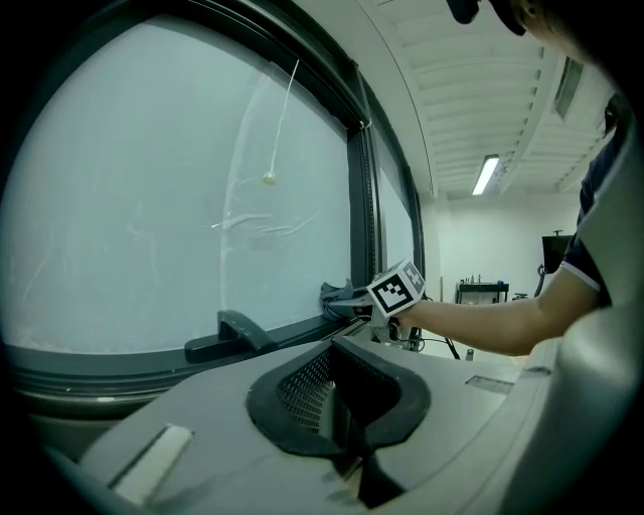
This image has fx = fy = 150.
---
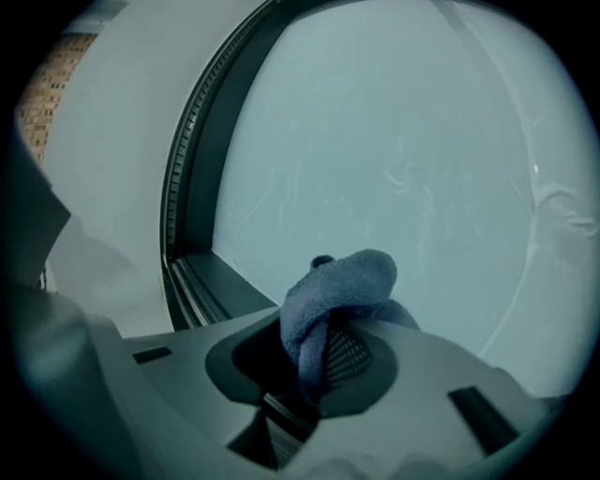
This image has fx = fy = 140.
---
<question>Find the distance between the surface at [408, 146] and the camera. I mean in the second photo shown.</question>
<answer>about 8.1 centimetres</answer>
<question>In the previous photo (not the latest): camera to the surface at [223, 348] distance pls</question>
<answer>about 15.3 centimetres</answer>
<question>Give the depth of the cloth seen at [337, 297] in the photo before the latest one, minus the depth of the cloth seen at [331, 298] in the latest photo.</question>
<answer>27.0 centimetres</answer>
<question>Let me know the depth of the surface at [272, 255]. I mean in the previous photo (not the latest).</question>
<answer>about 28.3 centimetres</answer>
